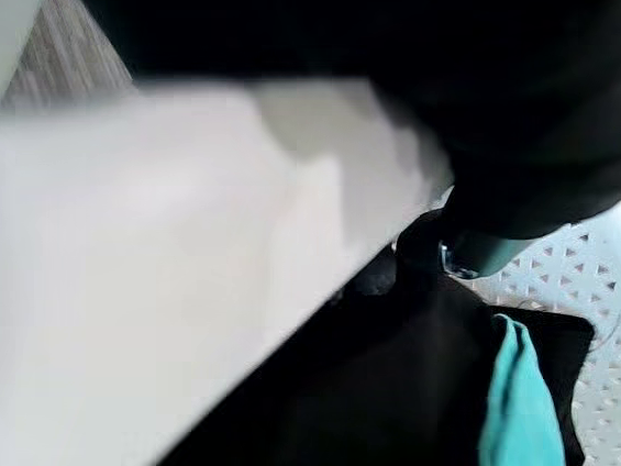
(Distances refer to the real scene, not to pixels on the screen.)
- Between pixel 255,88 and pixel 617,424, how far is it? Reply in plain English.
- About 265 millimeters, straight-line.
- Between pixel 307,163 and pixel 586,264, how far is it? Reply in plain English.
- About 169 millimeters, straight-line.
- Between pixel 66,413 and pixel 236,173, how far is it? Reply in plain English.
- About 46 millimeters, straight-line.
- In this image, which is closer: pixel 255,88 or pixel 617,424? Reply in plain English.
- Pixel 255,88 is the nearer one.
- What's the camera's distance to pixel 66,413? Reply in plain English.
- It's roughly 48 millimeters from the lens.
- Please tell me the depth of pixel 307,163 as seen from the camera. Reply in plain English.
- The camera is 67 millimeters from pixel 307,163.
